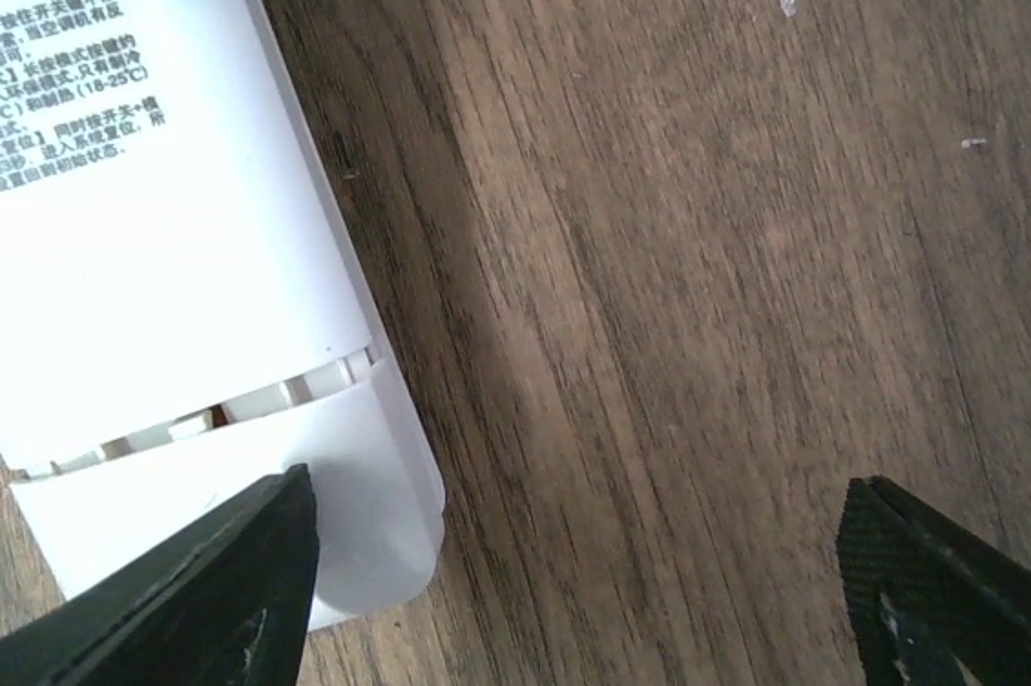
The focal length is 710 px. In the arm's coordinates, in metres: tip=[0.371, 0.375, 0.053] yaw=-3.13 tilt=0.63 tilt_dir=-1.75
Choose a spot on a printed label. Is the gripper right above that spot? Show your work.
Printed label: pixel (79, 101)
Going straight down, the gripper lands at: (564, 486)
Gap right in the image ≈ -0.066 m
Gap up in the image ≈ 0.053 m
Image right, in the arm's axes = (cos(yaw), sin(yaw)) = (cos(-3.13), sin(-3.13)) = (-1.000, -0.012)
Image up, in the arm's axes = (-sin(yaw), cos(yaw)) = (0.012, -1.000)
Move = gap right · image right + gap up · image up = -0.066 · (-1.000, -0.012) + 0.053 · (0.012, -1.000) = (0.067, -0.052) m
Goal = tip + move = (0.371, 0.375) + (0.067, -0.052) = (0.438, 0.323) m
Length of the move = √(0.067² + (-0.052)²) = 0.085 m
Lined up (within 0.02 m)? 0.085 ≥ 0.02, so no
